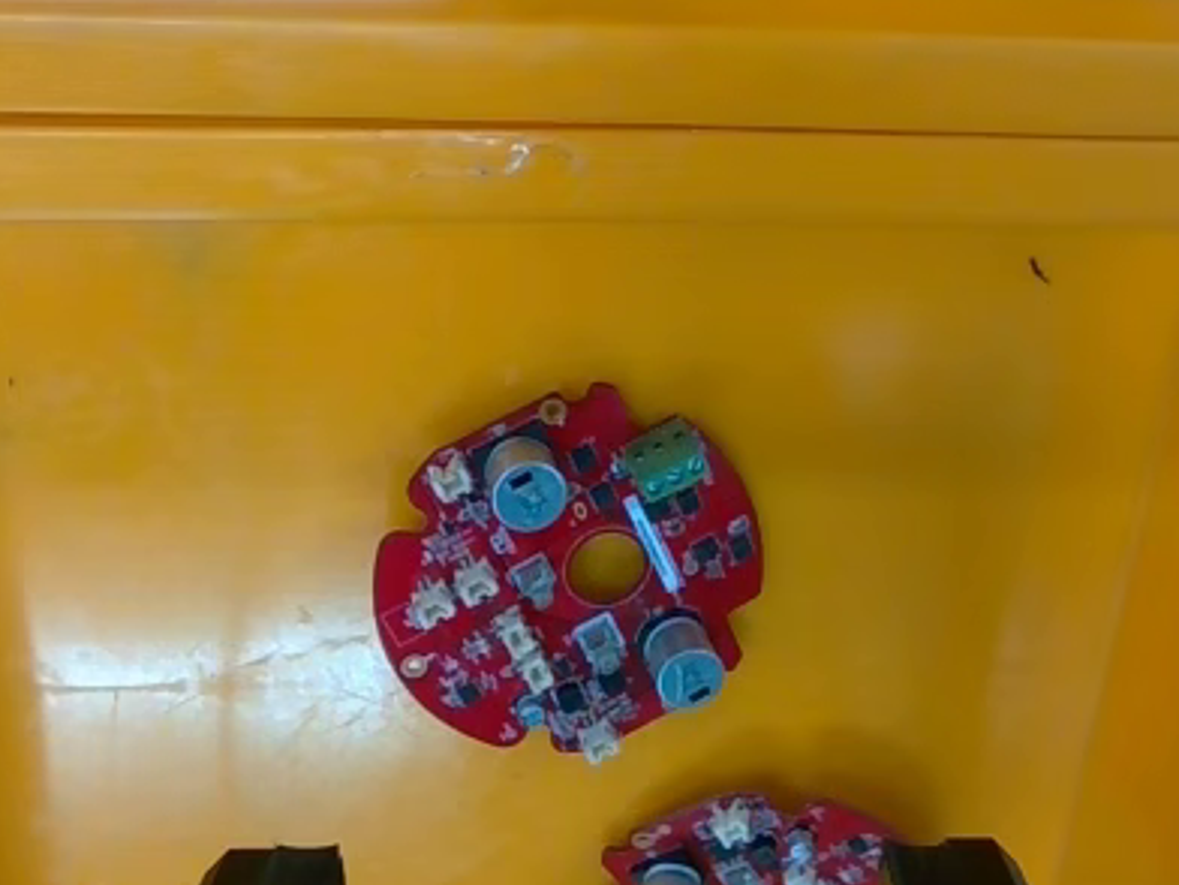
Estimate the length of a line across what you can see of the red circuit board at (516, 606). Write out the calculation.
Real span ≈ 9.1 cm
Edges: (404, 685), (725, 461)
Span in pixels = √((725 - 404)² + (685 - 461)²) = 391 px
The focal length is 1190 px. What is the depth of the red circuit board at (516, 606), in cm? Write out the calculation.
Depth = focal length × real span / span in pixels = 1190 × 9.1 / 391 = 27.7 cm
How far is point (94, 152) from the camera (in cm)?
17.8
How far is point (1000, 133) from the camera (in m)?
0.19
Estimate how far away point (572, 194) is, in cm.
18.6
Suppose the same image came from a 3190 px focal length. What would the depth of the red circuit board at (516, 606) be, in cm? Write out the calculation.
Depth = focal length × real span / span in pixels = 3190 × 9.1 / 391 = 74.2 cm
